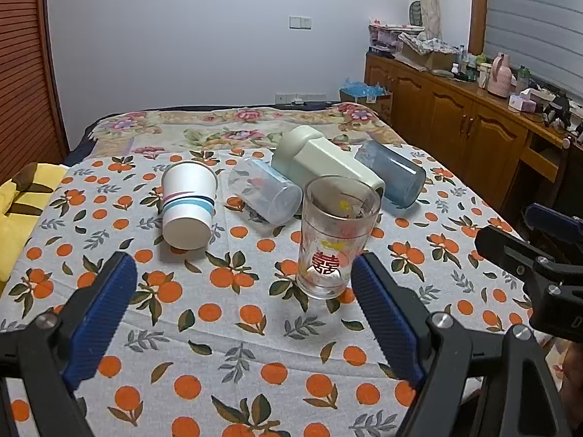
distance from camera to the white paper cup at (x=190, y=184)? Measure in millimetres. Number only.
336
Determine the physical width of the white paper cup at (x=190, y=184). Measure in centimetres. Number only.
5.6
